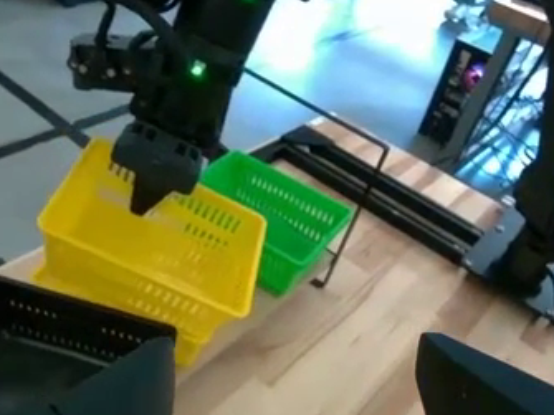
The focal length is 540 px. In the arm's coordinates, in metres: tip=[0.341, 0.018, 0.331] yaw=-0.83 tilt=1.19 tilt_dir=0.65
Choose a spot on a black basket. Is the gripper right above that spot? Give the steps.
Black basket: pixel (27, 338)
Going straight down, the gripper lands: below the image
Gap right in the image ≈ -0.133 m
Gap up in the image ≈ 0.214 m
Image right, in the arm's axes = (cos(yaw), sin(yaw)) = (cos(-0.83), sin(-0.83)) = (0.675, -0.738)
Image up, in the arm's axes = (-sin(yaw), cos(yaw)) = (0.738, 0.675)
Move = gap right * image right + gap up * image up = -0.133 * (0.675, -0.738) + 0.214 * (0.738, 0.675) = (0.068, 0.243) m
Goal = tip + move = (0.341, 0.018) + (0.068, 0.243) = (0.409, 0.261) m
Length of the move = sqrt(0.068^2 + 0.243^2) = 0.252 m
Lined up (within 0.02 m)? 0.252 >= 0.02, so no
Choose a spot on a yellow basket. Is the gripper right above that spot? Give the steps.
Yellow basket: pixel (162, 260)
Going straight down, the gripper lands: below the image
Gap right in the image ≈ -0.035 m
Gap up in the image ≈ 0.298 m
Image right, in the arm's axes = (cos(yaw), sin(yaw)) = (cos(-0.83), sin(-0.83)) = (0.675, -0.738)
Image up, in the arm's axes = (-sin(yaw), cos(yaw)) = (0.738, 0.675)
Move = gap right * image right + gap up * image up = -0.035 * (0.675, -0.738) + 0.298 * (0.738, 0.675) = (0.196, 0.227) m
Goal = tip + move = (0.341, 0.018) + (0.196, 0.227) = (0.537, 0.245) m
Length of the move = sqrt(0.196^2 + 0.227^2) = 0.300 m
Lined up (within 0.02 m)? 0.300 >= 0.02, so no
